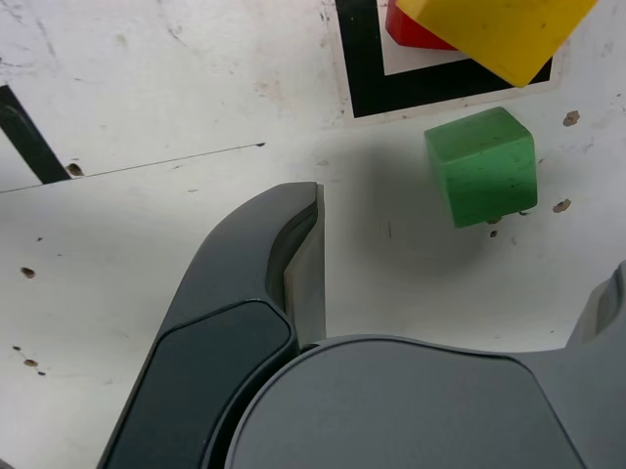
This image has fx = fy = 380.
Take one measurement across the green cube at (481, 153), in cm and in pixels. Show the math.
Real size ≈ 5.4 cm
Endpoints: (469, 115), (503, 215)
Size in pixels = √((503 − 469)² + (215 − 115)²) = 106 px
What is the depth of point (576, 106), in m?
0.194
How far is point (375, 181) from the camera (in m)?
0.223
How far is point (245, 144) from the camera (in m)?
0.211
